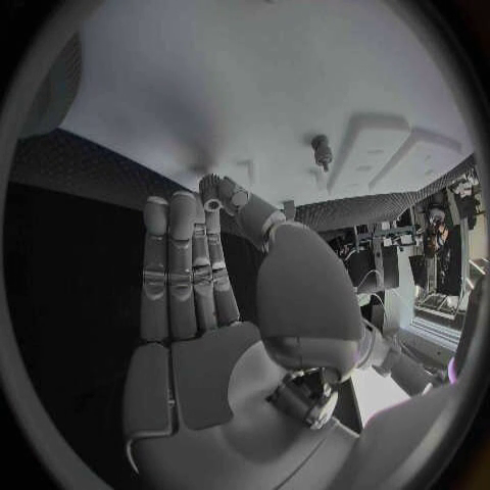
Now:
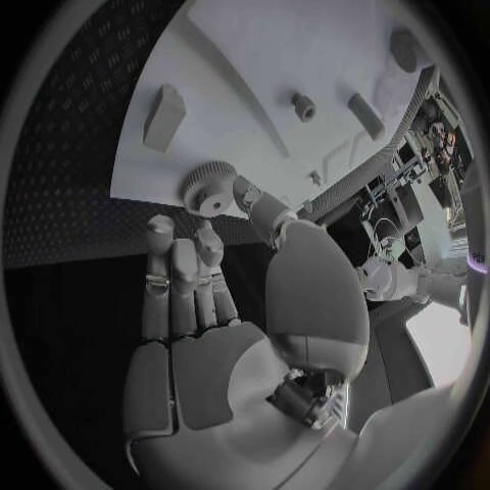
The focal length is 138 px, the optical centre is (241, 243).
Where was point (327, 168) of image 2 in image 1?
[348, 150]
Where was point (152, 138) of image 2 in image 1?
moved
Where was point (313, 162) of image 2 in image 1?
[330, 106]
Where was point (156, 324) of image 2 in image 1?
on the gripper
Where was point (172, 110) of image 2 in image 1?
moved
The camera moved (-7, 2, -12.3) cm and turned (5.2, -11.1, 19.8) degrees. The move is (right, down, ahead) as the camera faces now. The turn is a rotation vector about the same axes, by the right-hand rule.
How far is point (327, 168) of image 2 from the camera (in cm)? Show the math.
In image 1: (348, 150)
Lens distortion: too large to triangulate
Depth by eye: about 19.5 cm
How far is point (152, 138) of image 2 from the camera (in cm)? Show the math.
In image 1: it moved, so can't triangulate
Depth by eye: about 4.8 cm
